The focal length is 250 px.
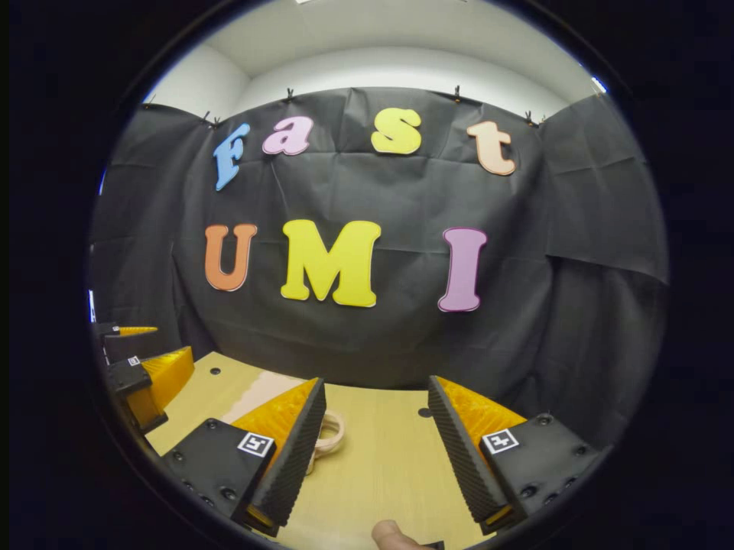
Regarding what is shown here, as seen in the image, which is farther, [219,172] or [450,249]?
[219,172]

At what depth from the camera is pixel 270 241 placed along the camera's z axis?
93.2 centimetres

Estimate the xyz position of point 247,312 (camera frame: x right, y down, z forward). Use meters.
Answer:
(-0.504, 0.169, 0.961)

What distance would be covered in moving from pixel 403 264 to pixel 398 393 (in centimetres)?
56.6

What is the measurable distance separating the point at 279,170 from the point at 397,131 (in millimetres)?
501

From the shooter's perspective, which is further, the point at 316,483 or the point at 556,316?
the point at 556,316

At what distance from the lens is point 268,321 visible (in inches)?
36.92

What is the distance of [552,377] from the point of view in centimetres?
76.1

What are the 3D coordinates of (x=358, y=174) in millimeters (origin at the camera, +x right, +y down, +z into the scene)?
(-30, -425, 866)

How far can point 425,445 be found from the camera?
22.01 inches

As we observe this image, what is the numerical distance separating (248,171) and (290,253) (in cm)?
51.0

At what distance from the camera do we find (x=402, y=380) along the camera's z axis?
0.87m

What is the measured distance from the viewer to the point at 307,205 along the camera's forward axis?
89.1 cm

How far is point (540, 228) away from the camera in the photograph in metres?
0.84

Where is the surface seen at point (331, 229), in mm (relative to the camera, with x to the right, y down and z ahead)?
(-125, -186, 877)

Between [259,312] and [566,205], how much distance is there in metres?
1.37

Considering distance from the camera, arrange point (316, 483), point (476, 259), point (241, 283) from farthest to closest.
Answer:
point (241, 283), point (476, 259), point (316, 483)

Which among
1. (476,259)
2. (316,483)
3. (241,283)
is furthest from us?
(241,283)

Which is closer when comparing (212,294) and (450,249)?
(450,249)

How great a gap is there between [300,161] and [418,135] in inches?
18.69

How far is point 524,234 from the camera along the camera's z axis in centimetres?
84.1

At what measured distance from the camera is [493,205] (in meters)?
0.81

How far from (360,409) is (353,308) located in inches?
16.25
